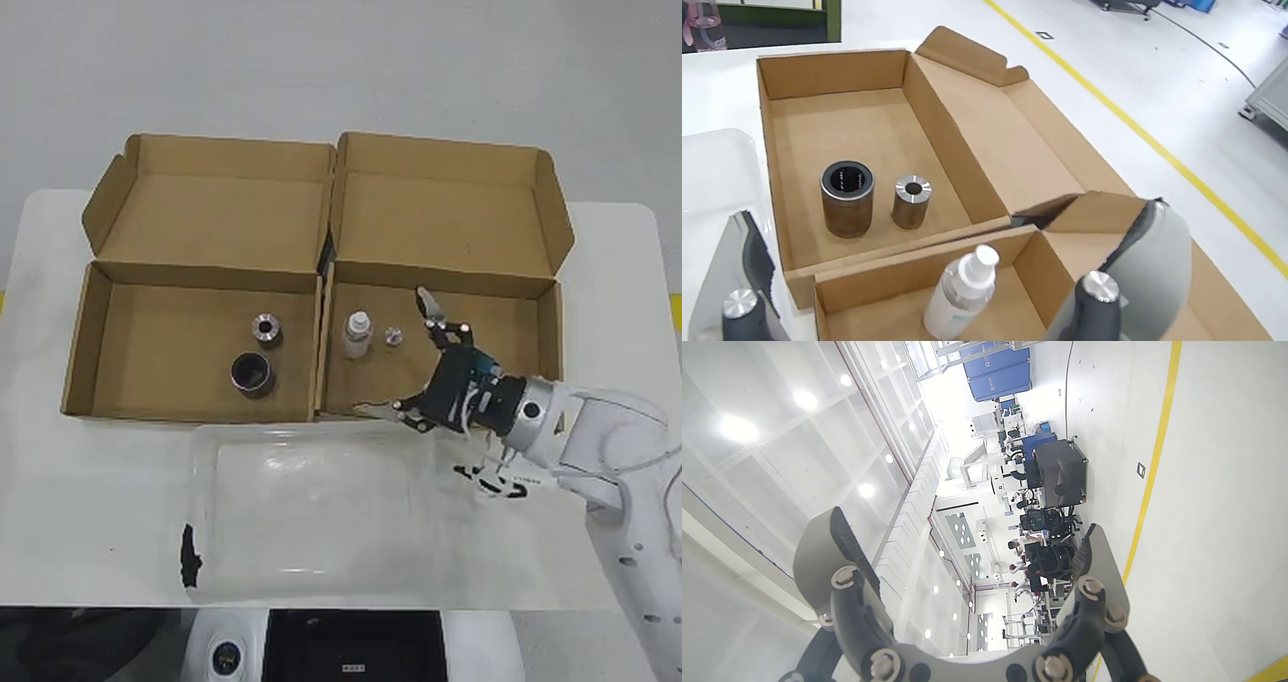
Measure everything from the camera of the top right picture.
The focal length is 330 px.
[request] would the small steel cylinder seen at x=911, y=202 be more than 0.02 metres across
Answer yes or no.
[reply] yes
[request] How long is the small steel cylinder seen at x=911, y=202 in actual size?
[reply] It's 0.061 metres long.
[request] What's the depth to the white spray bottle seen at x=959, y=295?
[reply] Estimated at 0.242 metres.
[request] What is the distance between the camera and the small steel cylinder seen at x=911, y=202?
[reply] 0.341 metres, roughly.
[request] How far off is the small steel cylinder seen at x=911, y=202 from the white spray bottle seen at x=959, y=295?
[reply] Looks like 0.126 metres.
